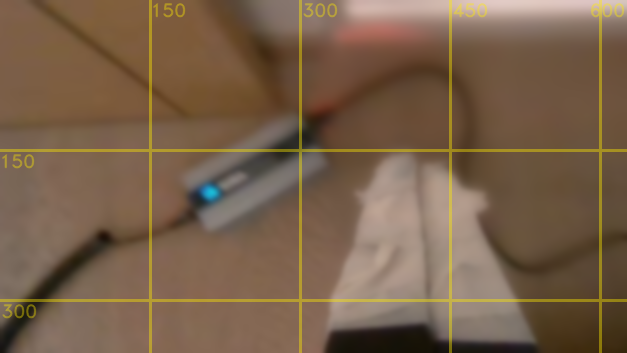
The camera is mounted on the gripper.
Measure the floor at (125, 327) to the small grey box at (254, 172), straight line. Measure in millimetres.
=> 341 mm
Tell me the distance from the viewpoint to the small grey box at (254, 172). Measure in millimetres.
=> 762 mm
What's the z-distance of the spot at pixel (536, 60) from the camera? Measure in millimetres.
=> 778 mm
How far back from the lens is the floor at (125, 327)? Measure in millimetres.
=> 802 mm
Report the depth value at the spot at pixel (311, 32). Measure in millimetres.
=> 799 mm
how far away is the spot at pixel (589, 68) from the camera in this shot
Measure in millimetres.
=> 759 mm
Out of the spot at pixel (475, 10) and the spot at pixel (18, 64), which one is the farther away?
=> The spot at pixel (475, 10)
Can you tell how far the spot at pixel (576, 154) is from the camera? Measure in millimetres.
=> 733 mm
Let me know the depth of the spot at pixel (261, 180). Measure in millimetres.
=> 757 mm
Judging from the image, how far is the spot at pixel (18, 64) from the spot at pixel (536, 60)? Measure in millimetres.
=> 779 mm
